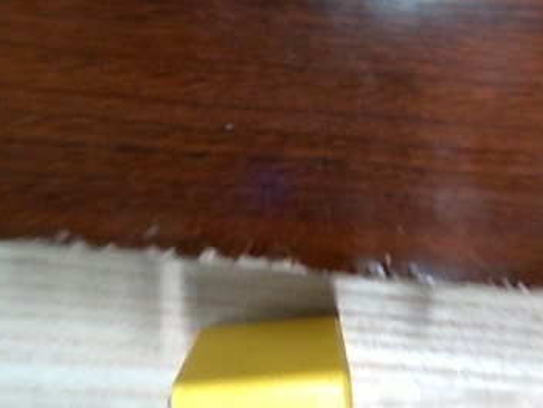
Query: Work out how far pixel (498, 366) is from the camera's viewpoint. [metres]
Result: 0.21
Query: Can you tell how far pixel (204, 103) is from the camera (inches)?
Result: 5
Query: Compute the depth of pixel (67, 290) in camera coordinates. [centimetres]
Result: 21
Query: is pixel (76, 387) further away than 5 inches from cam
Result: yes
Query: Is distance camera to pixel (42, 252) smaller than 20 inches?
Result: yes
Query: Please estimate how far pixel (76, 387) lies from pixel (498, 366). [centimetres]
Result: 15
